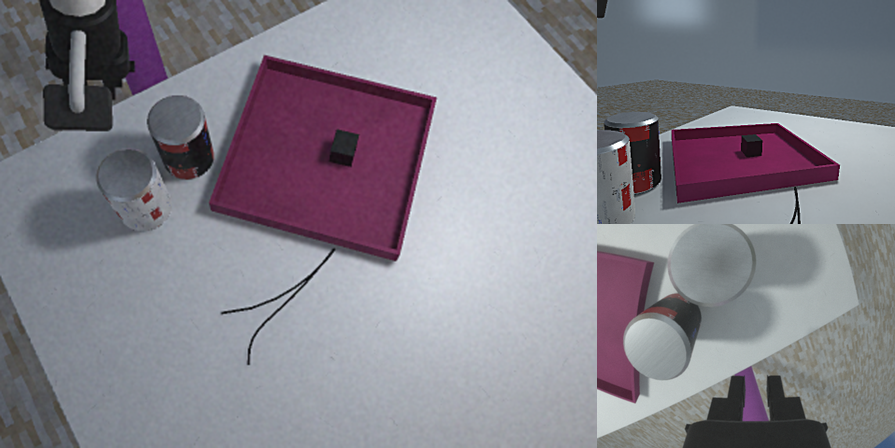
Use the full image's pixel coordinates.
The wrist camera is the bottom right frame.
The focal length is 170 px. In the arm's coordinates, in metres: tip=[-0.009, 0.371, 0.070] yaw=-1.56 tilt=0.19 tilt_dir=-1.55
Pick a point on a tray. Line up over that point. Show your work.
Tray: pixel (600, 315)
Going straight down, the gripper lands at: (740, 332)
Offset right in the image ~ -0.243 m
Offset up in the image ~ 0.058 m
Image right, in the arm's axes = (cos(yaw), sin(yaw)) = (cos(-1.56), sin(-1.56)) = (0.011, -1.000)
Image up, in the arm's axes = (-sin(yaw), cos(yaw)) = (1.000, 0.011)
Move = offset right * image right + offset up * image up = -0.243 * (0.011, -1.000) + 0.058 * (1.000, 0.011) = (0.055, 0.244) m
Goal = tip + move = (-0.009, 0.371) + (0.055, 0.244) = (0.046, 0.615) m
Length of the move = sqrt(0.055**2 + 0.244**2) = 0.250 m
Lined up before moving (within 0.02 m)? 0.250 >= 0.02, so no
